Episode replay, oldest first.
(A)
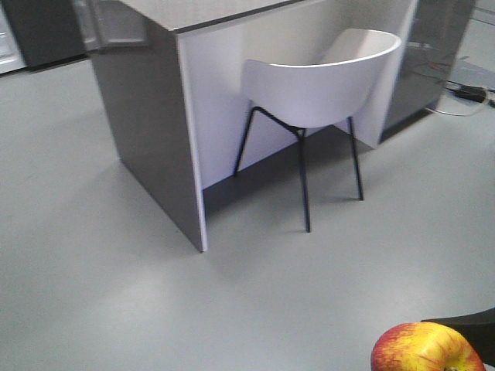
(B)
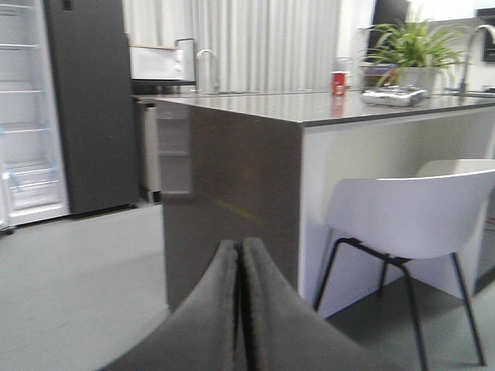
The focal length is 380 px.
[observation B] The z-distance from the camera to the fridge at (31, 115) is 9 ft.
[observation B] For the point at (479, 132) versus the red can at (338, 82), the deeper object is the red can at (338, 82).
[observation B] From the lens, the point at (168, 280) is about 5 ft away.
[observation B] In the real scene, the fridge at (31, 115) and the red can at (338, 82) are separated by 7 ft, point to point.
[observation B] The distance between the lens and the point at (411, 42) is 5 ft.
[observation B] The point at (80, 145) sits 8 ft from the camera.
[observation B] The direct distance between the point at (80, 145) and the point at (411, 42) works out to 7 ft.
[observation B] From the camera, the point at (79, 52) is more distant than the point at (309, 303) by 3 ft.
